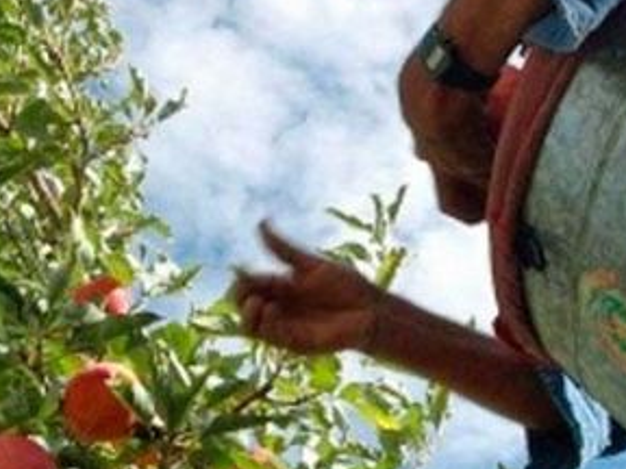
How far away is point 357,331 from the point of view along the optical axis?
2.02m

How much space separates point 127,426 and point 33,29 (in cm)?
91

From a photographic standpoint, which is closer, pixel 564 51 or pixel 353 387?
pixel 564 51

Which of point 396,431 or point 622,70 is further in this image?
point 396,431

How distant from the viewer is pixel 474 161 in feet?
5.73

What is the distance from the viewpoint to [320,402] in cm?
280

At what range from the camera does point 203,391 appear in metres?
2.57

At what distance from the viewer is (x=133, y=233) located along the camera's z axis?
3.34 m

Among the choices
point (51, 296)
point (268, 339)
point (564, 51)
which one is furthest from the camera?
point (51, 296)

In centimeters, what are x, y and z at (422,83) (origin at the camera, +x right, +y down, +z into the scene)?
(10, -14, 164)

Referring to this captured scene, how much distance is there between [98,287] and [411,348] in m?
0.83

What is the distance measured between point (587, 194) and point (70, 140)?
1.60 meters

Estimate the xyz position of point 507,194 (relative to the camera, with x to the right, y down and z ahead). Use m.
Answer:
(0.18, -0.04, 1.59)

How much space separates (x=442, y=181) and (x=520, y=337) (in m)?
0.21

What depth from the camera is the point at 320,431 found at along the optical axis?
9.65ft

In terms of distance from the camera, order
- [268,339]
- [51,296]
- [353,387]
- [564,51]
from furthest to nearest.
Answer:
1. [353,387]
2. [51,296]
3. [268,339]
4. [564,51]

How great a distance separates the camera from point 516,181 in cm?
158

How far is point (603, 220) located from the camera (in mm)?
1483

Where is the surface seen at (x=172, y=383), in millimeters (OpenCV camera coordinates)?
(-204, 217, 2542)

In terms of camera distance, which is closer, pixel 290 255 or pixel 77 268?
pixel 290 255

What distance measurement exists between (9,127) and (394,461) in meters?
0.91

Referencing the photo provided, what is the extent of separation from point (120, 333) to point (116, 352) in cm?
15

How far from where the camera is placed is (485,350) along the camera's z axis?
79.4 inches
